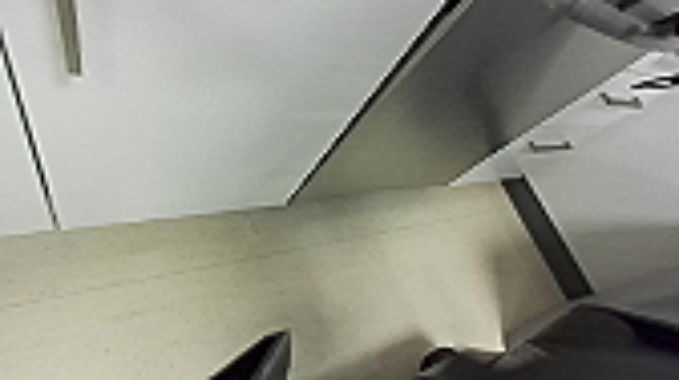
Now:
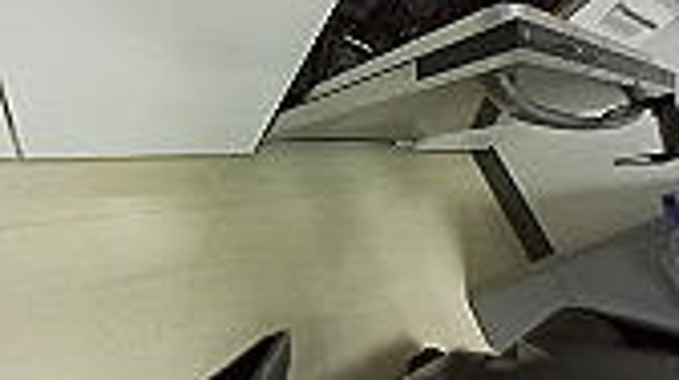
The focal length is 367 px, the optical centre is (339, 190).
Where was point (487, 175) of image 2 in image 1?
[519, 208]
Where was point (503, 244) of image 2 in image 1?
[538, 278]
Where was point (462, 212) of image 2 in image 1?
[494, 246]
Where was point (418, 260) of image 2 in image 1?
[453, 302]
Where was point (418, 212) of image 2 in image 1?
[449, 249]
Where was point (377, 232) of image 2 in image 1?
[410, 274]
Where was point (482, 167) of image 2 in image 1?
[515, 200]
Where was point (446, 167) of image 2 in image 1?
[474, 200]
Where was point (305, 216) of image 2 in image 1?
[336, 261]
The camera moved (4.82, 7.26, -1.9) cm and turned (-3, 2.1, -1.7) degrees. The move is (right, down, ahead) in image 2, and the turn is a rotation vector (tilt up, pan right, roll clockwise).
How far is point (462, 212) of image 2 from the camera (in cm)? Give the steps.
In image 1: (494, 246)
Lens distortion: small
Corrected for the turn = (494, 246) rotated by (3, -2.1, 1.7) degrees = (476, 230)
Shift in y = 230 − 212 = 18 px
Pixels from centre = 230 − 190 = 40 px
Depth = (focal length × move down − pixels from centre × move ahead) ÷ shift = (367 × 7.26 − 40 × (-1.9)) ÷ 18 = (2664.42 − (-76)) ÷ 18 = 2740.42 ÷ 18 = 152.2 cm
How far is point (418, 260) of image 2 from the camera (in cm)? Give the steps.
In image 1: (453, 302)
Lens distortion: small
Corrected for the turn = (453, 302) rotated by (3, -2.1, 1.7) degrees = (434, 283)
Shift in y = 283 − 260 = 23 px
Pixels from centre = 283 − 190 = 93 px
Depth = (focal length × move down − pixels from centre × move ahead) ÷ shift = (367 × 7.26 − 93 × (-1.9)) ÷ 23 = (2664.42 − (-176.7)) ÷ 23 = 2841.12 ÷ 23 = 123.5 cm
